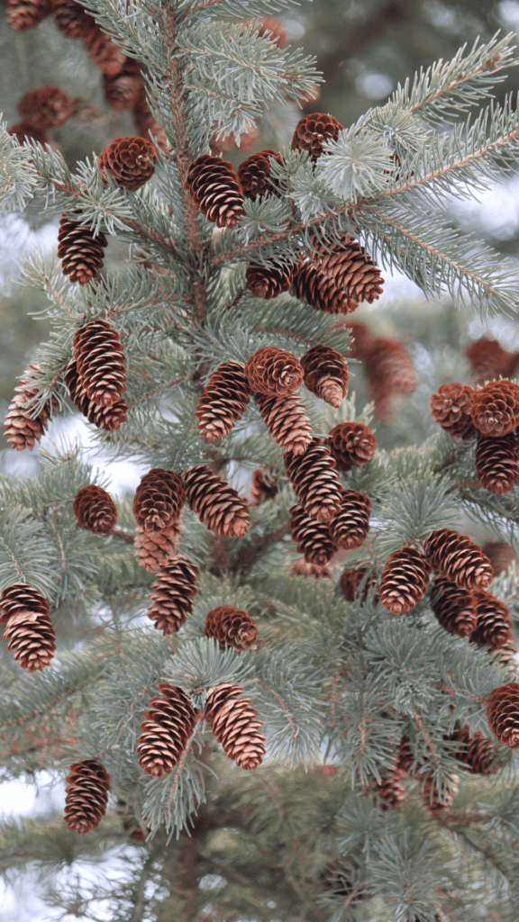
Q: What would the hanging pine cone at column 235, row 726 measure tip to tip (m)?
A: 0.043
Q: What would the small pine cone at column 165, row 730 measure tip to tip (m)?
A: 0.045
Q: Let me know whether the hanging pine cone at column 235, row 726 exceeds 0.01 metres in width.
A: Yes.
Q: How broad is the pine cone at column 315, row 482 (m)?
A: 0.024
